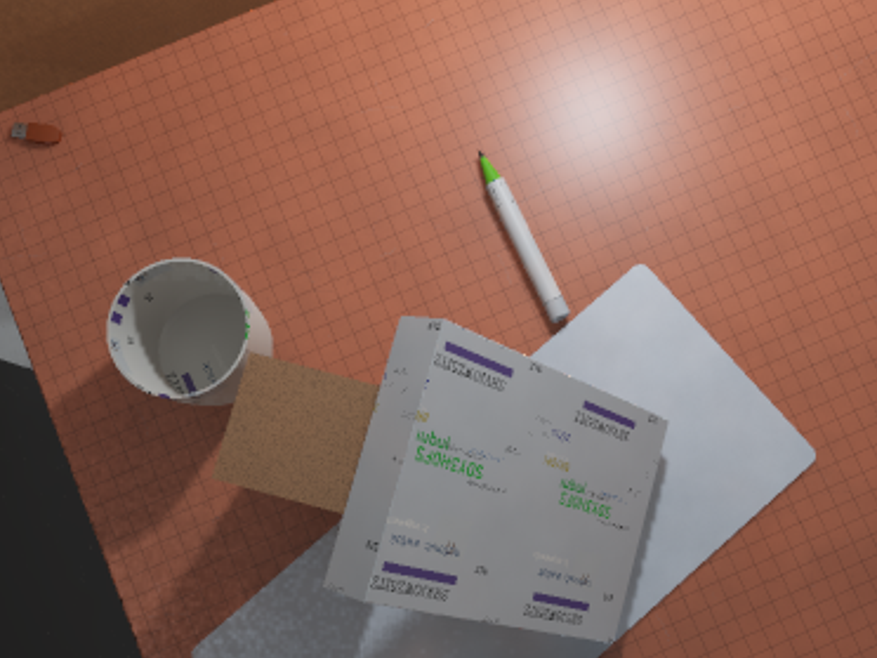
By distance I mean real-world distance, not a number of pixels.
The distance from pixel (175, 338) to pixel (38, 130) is 198 millimetres.
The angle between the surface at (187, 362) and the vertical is 90 degrees.
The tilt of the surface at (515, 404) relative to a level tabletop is 48 degrees.
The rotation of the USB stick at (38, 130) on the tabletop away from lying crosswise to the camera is 9 degrees.
